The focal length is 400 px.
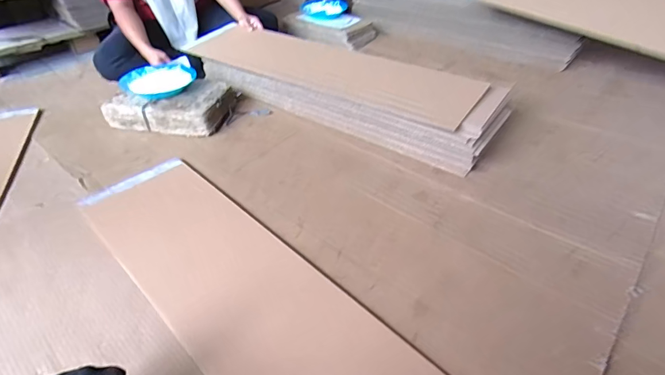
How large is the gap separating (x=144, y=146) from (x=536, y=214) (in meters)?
0.989

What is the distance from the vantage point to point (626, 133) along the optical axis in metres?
1.083

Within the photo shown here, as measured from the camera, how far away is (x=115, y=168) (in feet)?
3.315

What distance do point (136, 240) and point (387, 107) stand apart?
2.078 ft

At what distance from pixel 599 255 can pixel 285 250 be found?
609 millimetres

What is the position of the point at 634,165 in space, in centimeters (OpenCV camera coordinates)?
(75.0, -5.3, 98.3)

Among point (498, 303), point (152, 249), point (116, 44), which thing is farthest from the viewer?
point (116, 44)

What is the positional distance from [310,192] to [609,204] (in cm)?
65.6

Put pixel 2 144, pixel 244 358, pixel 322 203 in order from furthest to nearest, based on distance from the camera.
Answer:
1. pixel 2 144
2. pixel 322 203
3. pixel 244 358

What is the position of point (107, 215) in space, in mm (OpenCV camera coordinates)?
(-488, 62, 860)

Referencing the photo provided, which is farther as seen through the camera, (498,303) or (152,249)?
(152,249)

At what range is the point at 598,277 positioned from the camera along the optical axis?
0.737 m

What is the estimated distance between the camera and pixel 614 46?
1.146 metres

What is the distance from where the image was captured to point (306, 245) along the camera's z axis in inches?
32.22

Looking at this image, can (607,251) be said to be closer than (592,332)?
No

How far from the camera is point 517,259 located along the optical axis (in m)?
0.763

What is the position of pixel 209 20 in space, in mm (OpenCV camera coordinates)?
(-447, -603, 1439)

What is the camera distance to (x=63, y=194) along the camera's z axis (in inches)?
36.23

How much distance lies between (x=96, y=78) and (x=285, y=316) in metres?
1.172

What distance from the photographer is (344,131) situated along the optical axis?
3.714 ft

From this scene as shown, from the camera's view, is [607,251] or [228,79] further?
[228,79]

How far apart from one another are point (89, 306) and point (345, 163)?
0.617 metres

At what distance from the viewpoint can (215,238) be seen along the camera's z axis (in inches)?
31.89
